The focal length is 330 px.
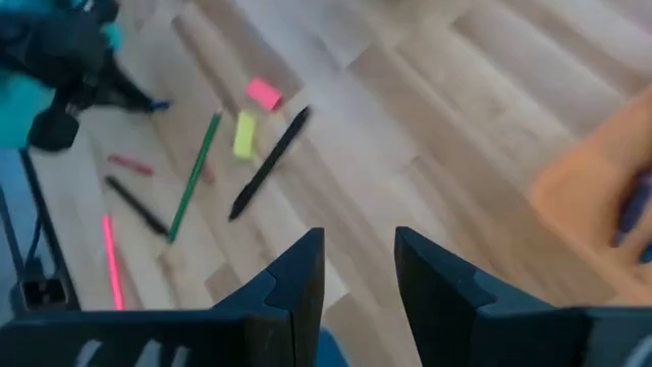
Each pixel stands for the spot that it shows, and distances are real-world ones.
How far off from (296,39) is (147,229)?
0.939 ft

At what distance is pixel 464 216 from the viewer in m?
0.274

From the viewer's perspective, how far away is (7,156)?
21.11 inches

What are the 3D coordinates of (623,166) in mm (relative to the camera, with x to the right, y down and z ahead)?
(213, -13, 239)

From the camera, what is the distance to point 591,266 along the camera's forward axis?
237 millimetres

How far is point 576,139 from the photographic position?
0.253m

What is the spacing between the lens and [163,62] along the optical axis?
435 millimetres

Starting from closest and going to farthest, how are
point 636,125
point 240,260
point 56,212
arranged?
point 636,125, point 240,260, point 56,212

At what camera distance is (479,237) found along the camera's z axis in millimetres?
267

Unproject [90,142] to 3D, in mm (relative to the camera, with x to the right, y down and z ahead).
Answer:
(-345, -60, 465)

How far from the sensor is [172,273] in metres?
0.373

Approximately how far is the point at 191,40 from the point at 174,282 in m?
0.301

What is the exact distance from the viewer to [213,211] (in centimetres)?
36.7

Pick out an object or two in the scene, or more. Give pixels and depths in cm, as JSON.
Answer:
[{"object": "dark blue stick", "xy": [632, 208], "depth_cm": 22.9}]

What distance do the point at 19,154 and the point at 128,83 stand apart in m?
0.312

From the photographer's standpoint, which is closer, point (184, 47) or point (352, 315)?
point (352, 315)

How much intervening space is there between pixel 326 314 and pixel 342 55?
10.02 inches

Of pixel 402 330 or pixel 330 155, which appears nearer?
pixel 402 330
